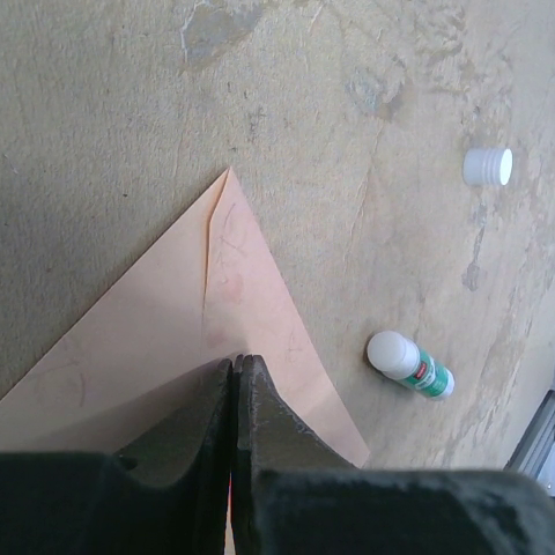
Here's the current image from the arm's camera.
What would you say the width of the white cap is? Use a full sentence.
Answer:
A gripper closing on the white cap needs an opening of about 2.5 cm.
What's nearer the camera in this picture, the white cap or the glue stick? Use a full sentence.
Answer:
Between the white cap and the glue stick, the one closer to the camera is the glue stick.
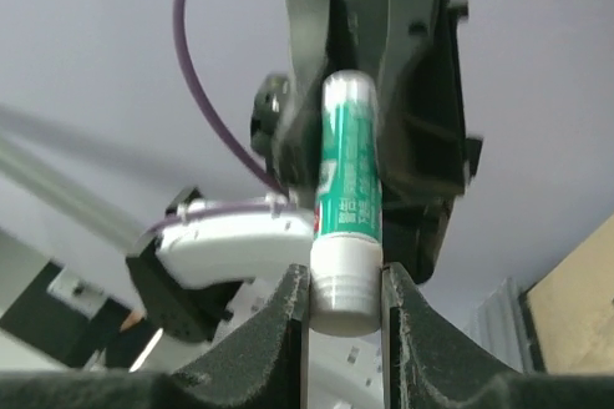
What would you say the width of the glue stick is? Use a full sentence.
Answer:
A gripper closing on the glue stick needs an opening of about 1.8 cm.
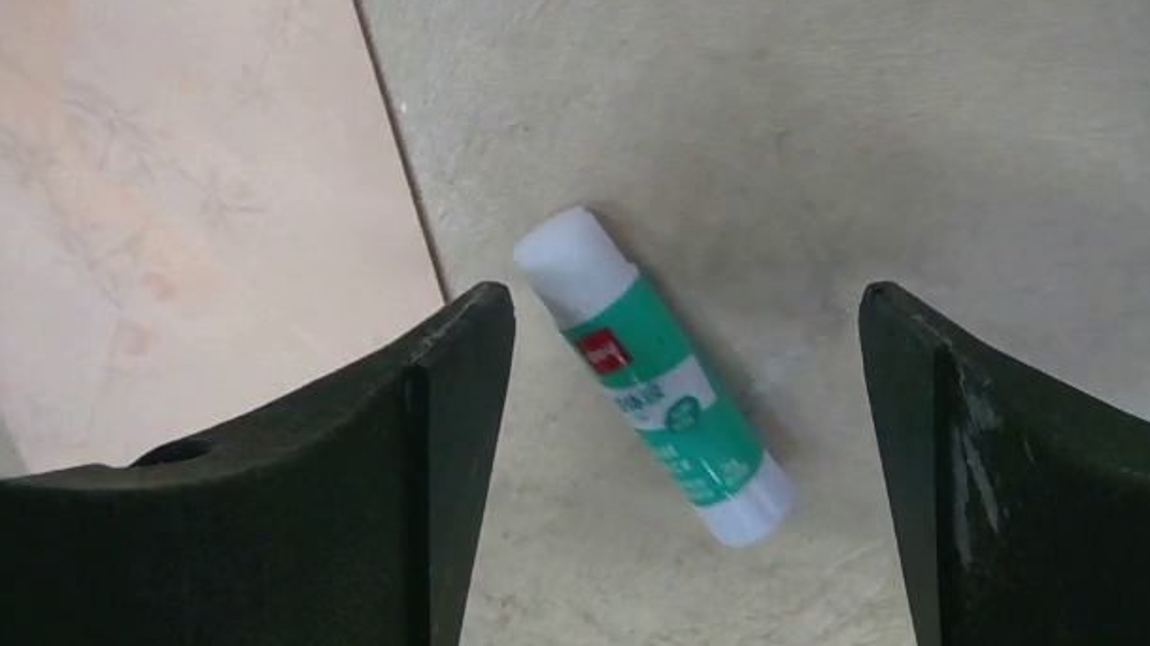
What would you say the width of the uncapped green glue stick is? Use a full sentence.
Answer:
A gripper closing on the uncapped green glue stick needs an opening of about 1.9 cm.
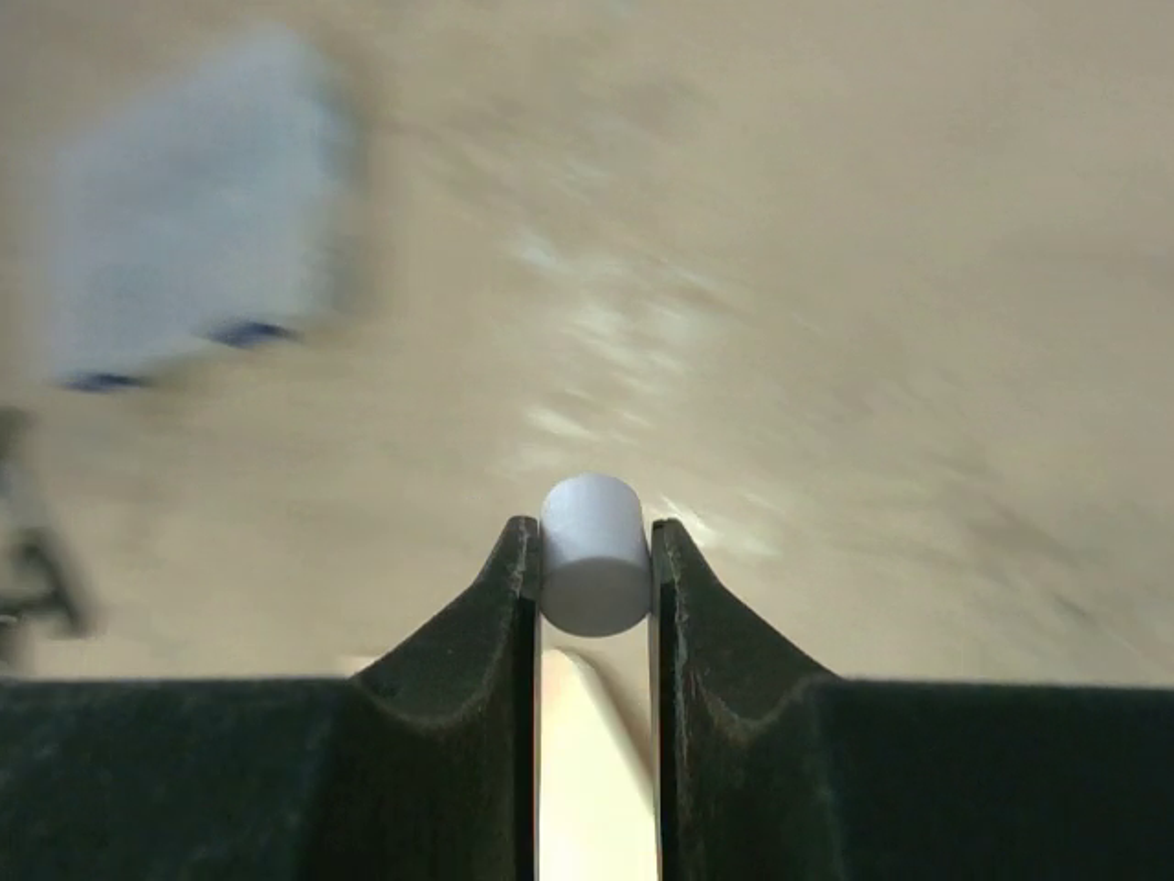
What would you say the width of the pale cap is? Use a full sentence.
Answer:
A gripper closing on the pale cap needs an opening of about 1.6 cm.
